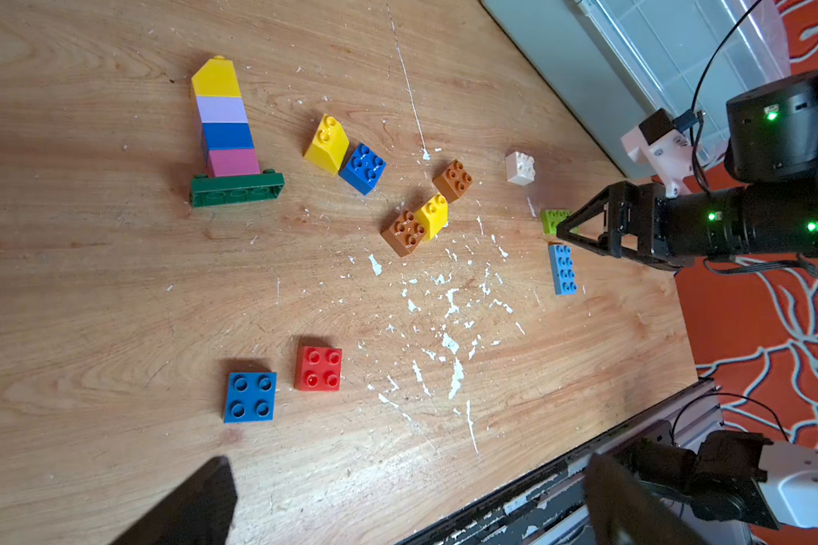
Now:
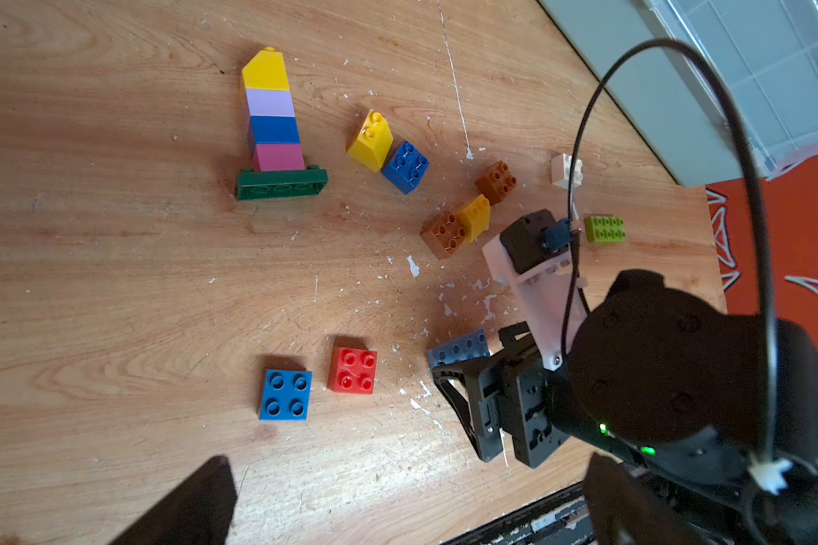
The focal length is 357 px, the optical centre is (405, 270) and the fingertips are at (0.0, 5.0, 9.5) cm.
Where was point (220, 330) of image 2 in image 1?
[179, 337]
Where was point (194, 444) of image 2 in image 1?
[157, 453]
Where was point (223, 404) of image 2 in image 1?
[186, 411]
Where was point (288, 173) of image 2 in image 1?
[243, 178]
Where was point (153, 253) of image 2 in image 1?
[105, 263]
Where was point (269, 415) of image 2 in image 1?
[234, 418]
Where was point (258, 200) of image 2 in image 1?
[215, 206]
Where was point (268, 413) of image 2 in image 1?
[232, 416]
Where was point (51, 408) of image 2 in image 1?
[0, 427]
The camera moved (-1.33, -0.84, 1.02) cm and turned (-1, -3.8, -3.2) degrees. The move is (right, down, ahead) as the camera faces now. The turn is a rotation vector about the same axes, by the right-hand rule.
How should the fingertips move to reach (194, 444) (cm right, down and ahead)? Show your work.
Match in image 1: (157, 453)
Lens distortion: small
With the camera's turn undone = (157, 453) rotated by (1, 3.8, 3.2) degrees = (183, 425)
Parallax in y = 425 - 444 = -19 px
Pixels from centre = 425 - 270 = 155 px
Depth = (focal length * move down - pixels from centre * move ahead) / parallax = (357 * (-0.84) - 155 * 1.02) / (-19) = (-299.88 - 158.1) / (-19) = -457.98 / (-19) = 24.1 cm
Right of the camera ~ -14.4 cm
Down from the camera ~ 11.0 cm
From the fingertips = (right, down, depth) - fingertips = (-14.4, 11.0, 24.1) - (0.0, 5.0, 9.5) = (-14.4, 6.0, 14.6) cm
Between the fingers? no
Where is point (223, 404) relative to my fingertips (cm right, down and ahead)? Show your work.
Match in image 1: (186, 411)
Lens distortion: small
With the camera's turn undone = (186, 411) rotated by (1, 3.8, 3.2) degrees = (212, 387)
Parallax in y = 387 - 404 = -17 px
Pixels from centre = 387 - 270 = 117 px
Depth = (focal length * move down - pixels from centre * move ahead) / parallax = (357 * (-0.84) - 117 * 1.02) / (-17) = (-299.88 - 119.34) / (-17) = -419.22 / (-17) = 24.7 cm
Right of the camera ~ -12.7 cm
Down from the camera ~ 8.7 cm
From the fingertips = (right, down, depth) - fingertips = (-12.7, 8.7, 24.7) - (0.0, 5.0, 9.5) = (-12.7, 3.7, 15.2) cm
Between the fingers? no
